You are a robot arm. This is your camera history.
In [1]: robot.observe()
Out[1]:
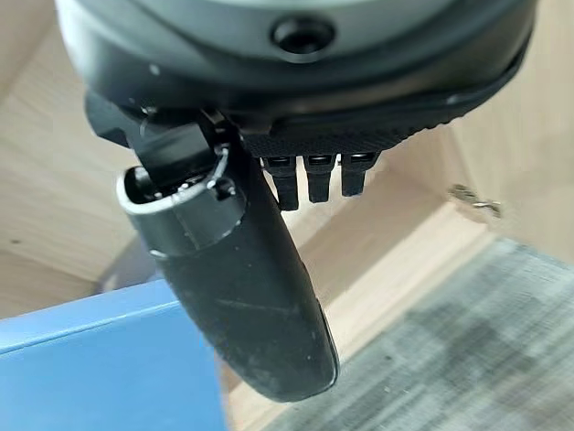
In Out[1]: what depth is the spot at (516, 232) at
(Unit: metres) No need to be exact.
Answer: approximately 0.48 m
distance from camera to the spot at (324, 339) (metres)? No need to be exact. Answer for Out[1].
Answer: approximately 0.09 m
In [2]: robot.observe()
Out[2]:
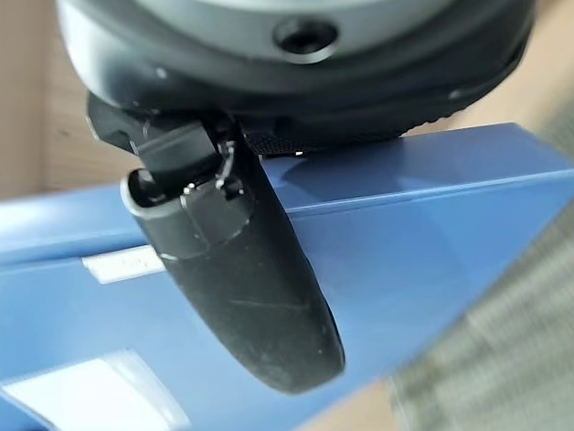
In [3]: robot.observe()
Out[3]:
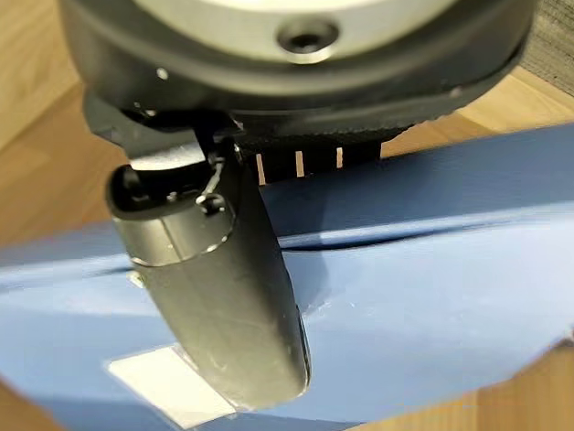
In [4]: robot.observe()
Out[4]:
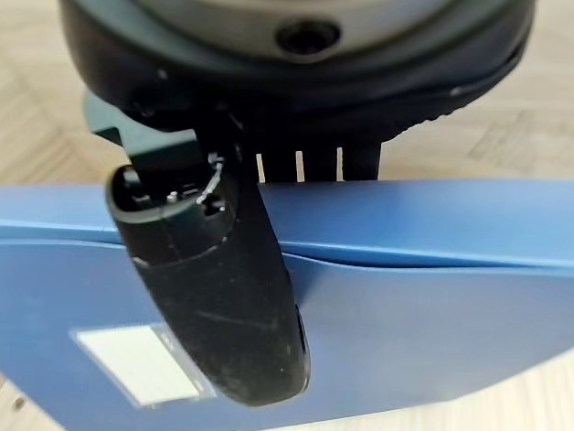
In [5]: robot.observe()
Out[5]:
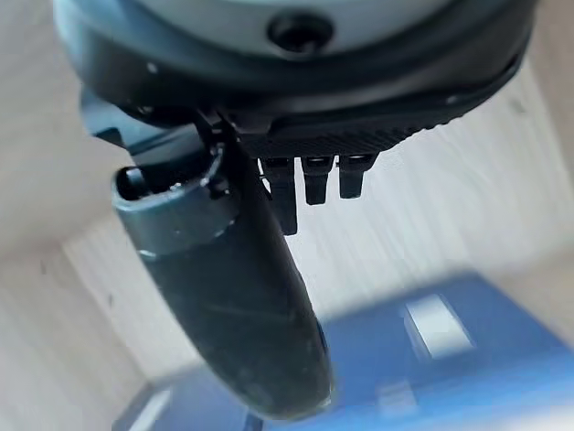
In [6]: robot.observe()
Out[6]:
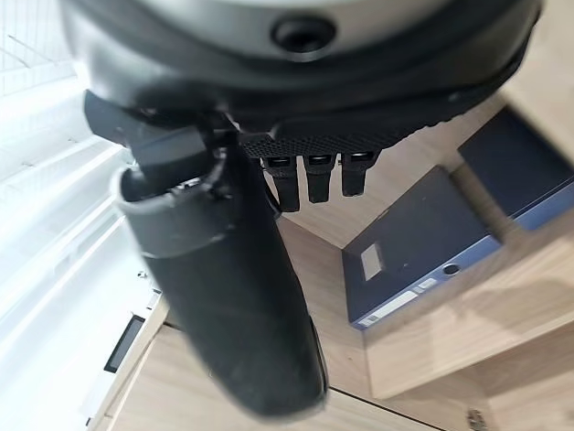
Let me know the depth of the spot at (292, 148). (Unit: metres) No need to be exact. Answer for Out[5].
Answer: approximately 0.07 m
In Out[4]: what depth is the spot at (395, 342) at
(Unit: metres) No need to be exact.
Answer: approximately 0.12 m
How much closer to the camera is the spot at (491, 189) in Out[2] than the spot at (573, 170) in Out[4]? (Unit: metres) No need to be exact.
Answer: 0.11 m
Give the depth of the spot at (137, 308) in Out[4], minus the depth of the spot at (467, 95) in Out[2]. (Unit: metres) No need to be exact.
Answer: 0.05 m
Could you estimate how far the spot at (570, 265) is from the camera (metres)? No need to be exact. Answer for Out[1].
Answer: approximately 0.46 m
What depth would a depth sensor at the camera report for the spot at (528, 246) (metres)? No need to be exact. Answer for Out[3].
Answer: approximately 0.09 m
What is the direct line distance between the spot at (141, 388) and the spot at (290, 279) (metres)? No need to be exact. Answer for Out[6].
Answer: approximately 0.32 m
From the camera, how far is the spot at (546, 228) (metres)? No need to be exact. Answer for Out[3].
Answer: approximately 0.09 m
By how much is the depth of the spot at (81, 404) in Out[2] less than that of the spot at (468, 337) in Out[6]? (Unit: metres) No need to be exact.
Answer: 0.26 m
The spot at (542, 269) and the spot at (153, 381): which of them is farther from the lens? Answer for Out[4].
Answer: the spot at (153, 381)
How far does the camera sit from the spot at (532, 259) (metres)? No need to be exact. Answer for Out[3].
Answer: approximately 0.10 m
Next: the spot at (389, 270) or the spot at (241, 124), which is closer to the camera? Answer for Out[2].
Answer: the spot at (241, 124)
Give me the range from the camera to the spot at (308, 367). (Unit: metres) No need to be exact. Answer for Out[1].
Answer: approximately 0.09 m
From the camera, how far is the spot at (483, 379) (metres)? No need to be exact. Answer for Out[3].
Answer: approximately 0.17 m
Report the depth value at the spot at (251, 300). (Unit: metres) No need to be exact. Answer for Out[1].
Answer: approximately 0.07 m
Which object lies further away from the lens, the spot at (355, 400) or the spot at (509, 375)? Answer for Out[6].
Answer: the spot at (509, 375)
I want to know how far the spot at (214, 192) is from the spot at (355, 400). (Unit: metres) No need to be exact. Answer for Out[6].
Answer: approximately 0.46 m
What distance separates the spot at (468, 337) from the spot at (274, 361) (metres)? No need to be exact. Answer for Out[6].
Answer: approximately 0.45 m
